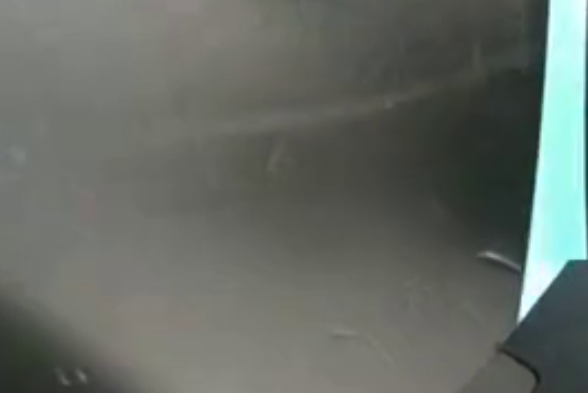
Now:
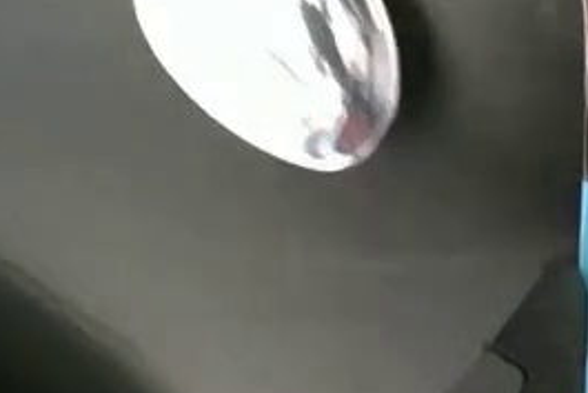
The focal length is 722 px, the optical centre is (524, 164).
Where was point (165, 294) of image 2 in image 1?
[52, 200]
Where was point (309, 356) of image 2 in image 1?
[239, 243]
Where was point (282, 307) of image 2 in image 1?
[196, 190]
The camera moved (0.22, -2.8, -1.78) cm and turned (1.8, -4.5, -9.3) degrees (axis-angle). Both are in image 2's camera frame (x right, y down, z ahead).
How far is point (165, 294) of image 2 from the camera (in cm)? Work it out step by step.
In image 1: (52, 200)
Lens distortion: small
Without the rotation = (52, 200) rotated by (-1.8, 4.5, 9.3) degrees = (127, 152)
Shift in y = 152 - 294 = -142 px
Pixels from centre = 152 - 164 = -12 px
Depth = (focal length * move down - pixels from centre * move ahead) / shift = (722 * (-2.8) - (-12) * (-1.78)) / (-142) = (-2021.6 - 21.36) / (-142) = -2042.96 / (-142) = 14.4 cm
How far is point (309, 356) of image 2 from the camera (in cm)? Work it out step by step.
In image 1: (239, 243)
Lens distortion: small
Without the rotation = (239, 243) rotated by (-1.8, 4.5, 9.3) degrees = (291, 222)
Shift in y = 222 - 356 = -134 px
Pixels from centre = 222 - 164 = 58 px
Depth = (focal length * move down - pixels from centre * move ahead) / shift = (722 * (-2.8) - 58 * (-1.78)) / (-134) = (-2021.6 - (-103.24)) / (-134) = -1918.36 / (-134) = 14.3 cm
